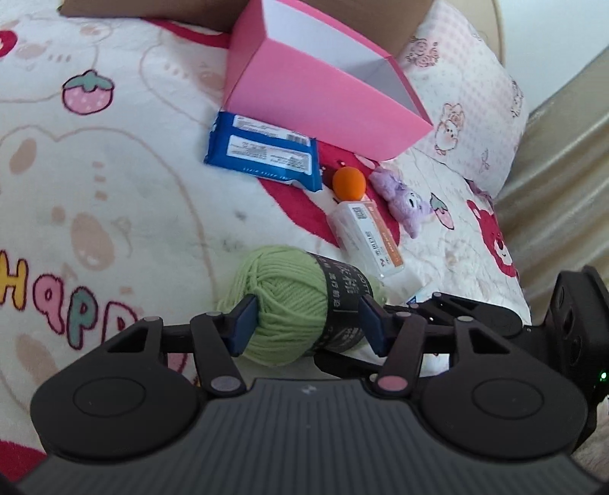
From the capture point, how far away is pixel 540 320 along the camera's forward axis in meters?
0.715

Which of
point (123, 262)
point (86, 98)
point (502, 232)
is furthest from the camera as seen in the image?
point (502, 232)

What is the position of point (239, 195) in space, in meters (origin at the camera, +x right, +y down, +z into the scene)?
(-0.062, -0.036, 0.253)

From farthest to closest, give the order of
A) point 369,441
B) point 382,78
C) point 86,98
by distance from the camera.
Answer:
point 382,78
point 86,98
point 369,441

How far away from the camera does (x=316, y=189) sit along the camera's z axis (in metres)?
0.291

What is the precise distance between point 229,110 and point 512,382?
0.335 meters

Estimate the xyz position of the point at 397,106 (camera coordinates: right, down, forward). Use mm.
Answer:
(116, -165, 327)

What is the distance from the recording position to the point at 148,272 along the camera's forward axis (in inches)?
6.67

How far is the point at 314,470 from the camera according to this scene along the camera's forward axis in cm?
3.5

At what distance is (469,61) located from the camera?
50.6 cm

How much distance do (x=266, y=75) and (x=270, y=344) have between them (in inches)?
10.01

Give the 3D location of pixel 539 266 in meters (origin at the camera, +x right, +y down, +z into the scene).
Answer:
(0.855, 0.117, 0.786)

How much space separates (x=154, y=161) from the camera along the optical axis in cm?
21.4

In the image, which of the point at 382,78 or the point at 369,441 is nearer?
the point at 369,441

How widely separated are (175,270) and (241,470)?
0.171m

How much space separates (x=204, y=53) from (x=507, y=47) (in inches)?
32.88

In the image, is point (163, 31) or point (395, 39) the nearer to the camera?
point (163, 31)

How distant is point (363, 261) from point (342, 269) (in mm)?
122

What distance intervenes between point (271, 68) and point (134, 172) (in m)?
0.167

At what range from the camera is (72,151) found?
6.59 inches

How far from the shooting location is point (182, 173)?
226 mm

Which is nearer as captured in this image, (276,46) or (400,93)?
(276,46)

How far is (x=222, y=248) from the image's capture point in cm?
21.6
